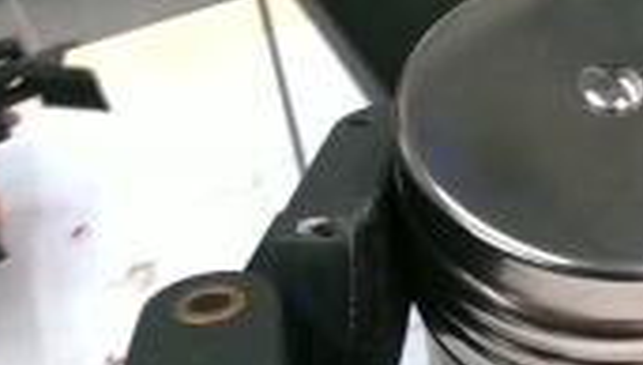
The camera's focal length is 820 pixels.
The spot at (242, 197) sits 51.7 cm from the camera.
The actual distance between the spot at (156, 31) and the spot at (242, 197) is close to 22.1 cm.
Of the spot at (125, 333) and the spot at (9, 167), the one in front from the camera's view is the spot at (125, 333).
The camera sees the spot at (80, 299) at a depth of 48.6 cm.
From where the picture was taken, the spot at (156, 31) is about 67.9 cm away.
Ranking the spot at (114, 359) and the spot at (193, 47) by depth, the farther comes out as the spot at (193, 47).
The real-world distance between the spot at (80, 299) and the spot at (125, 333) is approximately 3.8 cm.
